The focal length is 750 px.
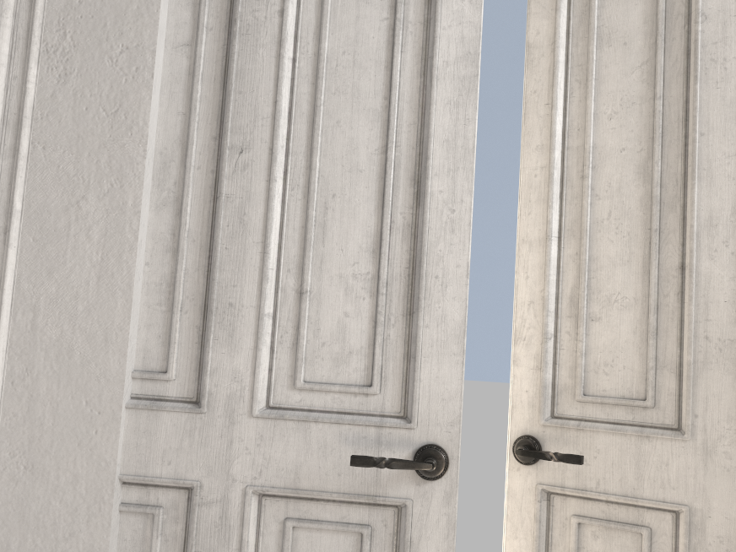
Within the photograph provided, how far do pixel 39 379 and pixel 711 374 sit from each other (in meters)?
1.61

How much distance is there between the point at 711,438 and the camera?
1.76 meters

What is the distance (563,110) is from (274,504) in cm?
129

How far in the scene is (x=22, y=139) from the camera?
1.86 m

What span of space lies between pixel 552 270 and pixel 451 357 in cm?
51

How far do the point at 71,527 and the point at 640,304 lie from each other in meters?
1.49

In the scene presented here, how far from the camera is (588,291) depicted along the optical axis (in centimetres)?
198

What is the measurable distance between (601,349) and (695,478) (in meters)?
0.38

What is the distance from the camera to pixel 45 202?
185 cm

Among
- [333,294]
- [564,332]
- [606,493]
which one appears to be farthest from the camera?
[564,332]

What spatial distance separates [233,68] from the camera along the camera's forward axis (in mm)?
1830

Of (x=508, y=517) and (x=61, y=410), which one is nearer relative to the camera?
(x=61, y=410)

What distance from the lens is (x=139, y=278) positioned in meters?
1.82

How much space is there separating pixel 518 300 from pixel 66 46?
1340mm

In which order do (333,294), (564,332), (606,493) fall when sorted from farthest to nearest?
(564,332)
(606,493)
(333,294)

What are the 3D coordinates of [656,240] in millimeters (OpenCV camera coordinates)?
(738, -90, 1894)

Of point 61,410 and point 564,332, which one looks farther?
point 564,332

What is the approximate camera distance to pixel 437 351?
1688 mm

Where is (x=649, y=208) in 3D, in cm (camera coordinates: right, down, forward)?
(73, -17, 192)

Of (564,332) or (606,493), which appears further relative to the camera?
(564,332)

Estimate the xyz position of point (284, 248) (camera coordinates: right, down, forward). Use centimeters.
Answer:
(-20, -7, 179)

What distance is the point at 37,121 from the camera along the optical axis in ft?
6.15

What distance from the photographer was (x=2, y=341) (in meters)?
1.82
